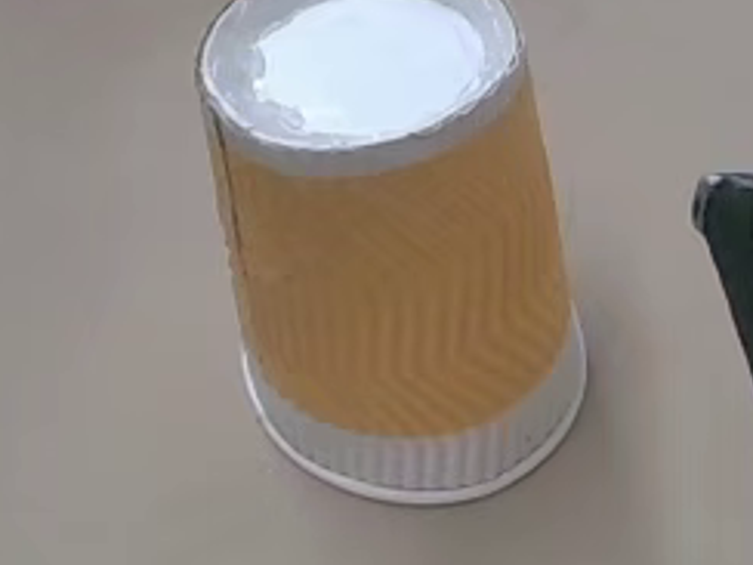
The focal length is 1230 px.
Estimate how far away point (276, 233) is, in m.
0.203
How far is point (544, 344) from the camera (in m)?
0.218
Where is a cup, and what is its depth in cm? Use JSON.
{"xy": [396, 236], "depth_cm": 19.2}
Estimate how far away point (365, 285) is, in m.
0.200
